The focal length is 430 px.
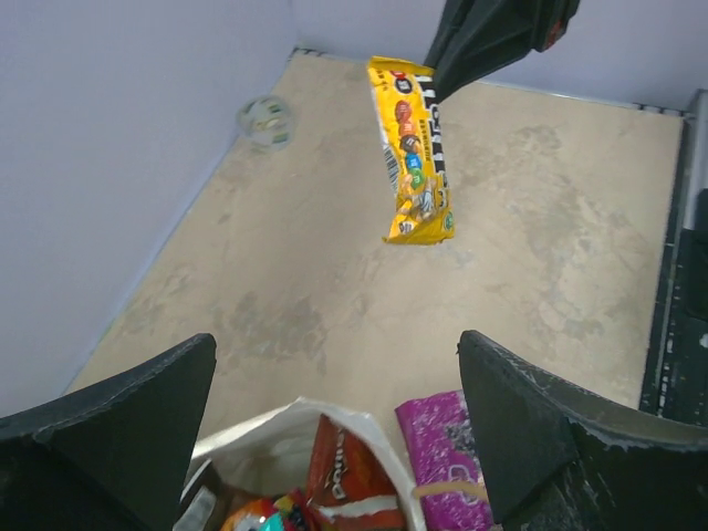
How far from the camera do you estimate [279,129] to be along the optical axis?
0.74 metres

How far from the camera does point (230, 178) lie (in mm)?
744

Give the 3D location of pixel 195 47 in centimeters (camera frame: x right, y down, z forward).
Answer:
(-25.6, -34.6, 66.4)

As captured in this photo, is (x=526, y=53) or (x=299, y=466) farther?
(x=299, y=466)

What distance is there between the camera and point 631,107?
70.1 centimetres

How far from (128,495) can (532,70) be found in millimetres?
856

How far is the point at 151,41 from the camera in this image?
0.59 m

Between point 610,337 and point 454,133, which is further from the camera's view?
point 454,133

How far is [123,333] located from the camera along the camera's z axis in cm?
63.6

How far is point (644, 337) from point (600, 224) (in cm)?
17.0

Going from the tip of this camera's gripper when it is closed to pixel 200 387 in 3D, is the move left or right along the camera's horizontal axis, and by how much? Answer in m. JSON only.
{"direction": "left", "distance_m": 0.042}

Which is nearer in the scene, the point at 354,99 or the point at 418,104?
the point at 418,104

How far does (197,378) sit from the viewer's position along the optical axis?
131 millimetres

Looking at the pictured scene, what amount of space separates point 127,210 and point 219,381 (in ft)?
0.95

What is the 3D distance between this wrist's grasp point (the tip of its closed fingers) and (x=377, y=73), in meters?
0.18

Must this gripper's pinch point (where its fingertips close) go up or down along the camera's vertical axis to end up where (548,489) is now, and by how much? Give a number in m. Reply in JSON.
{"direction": "down", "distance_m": 0.018}

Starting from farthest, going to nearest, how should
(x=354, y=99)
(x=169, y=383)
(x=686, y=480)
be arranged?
1. (x=354, y=99)
2. (x=169, y=383)
3. (x=686, y=480)

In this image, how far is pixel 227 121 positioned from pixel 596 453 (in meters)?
0.81

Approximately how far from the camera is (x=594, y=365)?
523mm

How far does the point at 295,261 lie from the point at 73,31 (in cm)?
39.0

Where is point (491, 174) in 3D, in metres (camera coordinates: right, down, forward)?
(0.207, -0.149, 0.672)

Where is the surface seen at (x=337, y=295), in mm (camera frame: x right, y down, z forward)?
(-31, 38, 614)

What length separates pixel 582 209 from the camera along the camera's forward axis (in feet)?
2.04

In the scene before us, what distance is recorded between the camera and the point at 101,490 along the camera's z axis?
0.08m

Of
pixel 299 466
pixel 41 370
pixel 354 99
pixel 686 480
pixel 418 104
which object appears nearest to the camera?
pixel 686 480

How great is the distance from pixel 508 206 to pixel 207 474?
523mm

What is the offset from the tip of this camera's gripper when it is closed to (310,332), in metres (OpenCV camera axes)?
(-0.060, 0.062, 0.447)
